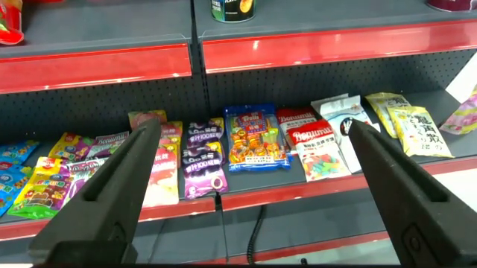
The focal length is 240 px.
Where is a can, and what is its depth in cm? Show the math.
Location: (241, 12)
Endpoints: (212, 11), (254, 11)
Size in the image = 254 - 212 = 42 px
Actual size ≈ 6.0 cm
Distance = focal length × actual size / size in the image = 240 × 6.0 / 42 = 34.3 cm
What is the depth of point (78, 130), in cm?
75.3
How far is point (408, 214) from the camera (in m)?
0.087
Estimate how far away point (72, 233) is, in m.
0.065
